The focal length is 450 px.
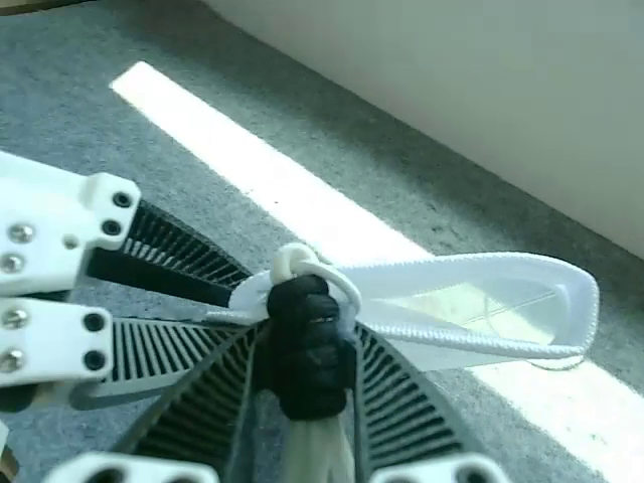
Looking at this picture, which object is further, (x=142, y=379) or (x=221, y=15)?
(x=221, y=15)

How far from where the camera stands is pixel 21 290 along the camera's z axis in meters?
0.120

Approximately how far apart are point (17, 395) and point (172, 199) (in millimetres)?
317

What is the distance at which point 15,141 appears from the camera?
0.434 meters

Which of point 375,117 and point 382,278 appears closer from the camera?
point 382,278

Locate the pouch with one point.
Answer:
(483, 303)

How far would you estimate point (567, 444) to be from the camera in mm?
325

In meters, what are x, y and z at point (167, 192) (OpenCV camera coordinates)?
(-0.154, -0.046, 0.422)

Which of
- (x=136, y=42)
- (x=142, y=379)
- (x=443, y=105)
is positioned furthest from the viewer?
(x=136, y=42)

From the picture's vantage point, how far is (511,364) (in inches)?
14.24

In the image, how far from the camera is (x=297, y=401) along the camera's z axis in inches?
4.26

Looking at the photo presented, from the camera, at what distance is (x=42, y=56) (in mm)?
538

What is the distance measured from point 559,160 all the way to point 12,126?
22.03 inches

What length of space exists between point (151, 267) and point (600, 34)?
43.2 cm

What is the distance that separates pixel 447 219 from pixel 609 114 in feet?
0.589

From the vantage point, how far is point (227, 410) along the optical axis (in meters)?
0.090

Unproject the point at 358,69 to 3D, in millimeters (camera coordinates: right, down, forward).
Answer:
(33, -222, 585)

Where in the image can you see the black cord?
[307, 343]

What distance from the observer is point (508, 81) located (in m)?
0.476
